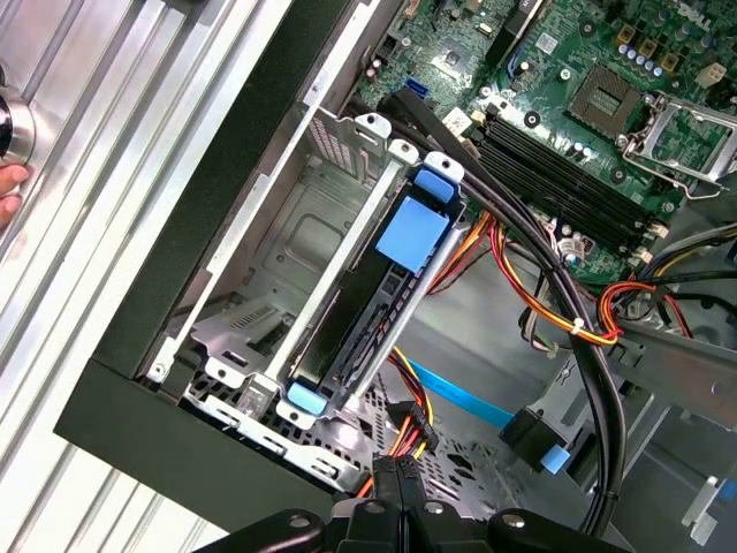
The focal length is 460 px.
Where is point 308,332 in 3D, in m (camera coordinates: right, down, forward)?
(-0.026, 0.022, 0.198)

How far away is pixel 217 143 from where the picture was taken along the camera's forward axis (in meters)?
0.17

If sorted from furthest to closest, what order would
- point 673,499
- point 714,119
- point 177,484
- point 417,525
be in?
point 714,119 > point 673,499 > point 177,484 > point 417,525

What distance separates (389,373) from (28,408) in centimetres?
28.9

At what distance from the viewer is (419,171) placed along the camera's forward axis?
0.19 m

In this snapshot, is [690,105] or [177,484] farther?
[690,105]

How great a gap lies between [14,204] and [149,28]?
0.17m

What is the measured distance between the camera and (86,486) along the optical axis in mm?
362

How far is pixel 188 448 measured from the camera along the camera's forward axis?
0.598ft

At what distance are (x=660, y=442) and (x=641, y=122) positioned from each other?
0.22m

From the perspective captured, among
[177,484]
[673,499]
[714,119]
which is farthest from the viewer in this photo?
[714,119]

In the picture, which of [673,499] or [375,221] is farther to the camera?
[673,499]

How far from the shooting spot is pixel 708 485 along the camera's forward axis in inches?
7.47

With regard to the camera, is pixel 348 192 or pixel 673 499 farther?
pixel 348 192

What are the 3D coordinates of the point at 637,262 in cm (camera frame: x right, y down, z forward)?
(19.6, -1.4, 33.0)

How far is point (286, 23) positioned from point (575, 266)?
10.22 inches

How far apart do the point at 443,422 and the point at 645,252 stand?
191 mm

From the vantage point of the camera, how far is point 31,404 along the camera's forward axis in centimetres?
35.8

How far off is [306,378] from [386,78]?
227mm

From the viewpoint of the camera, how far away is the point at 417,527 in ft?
0.35

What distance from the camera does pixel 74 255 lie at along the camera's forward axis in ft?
1.15

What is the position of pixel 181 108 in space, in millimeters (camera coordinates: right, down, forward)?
(-141, -130, 340)

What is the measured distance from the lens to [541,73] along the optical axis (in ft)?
1.06
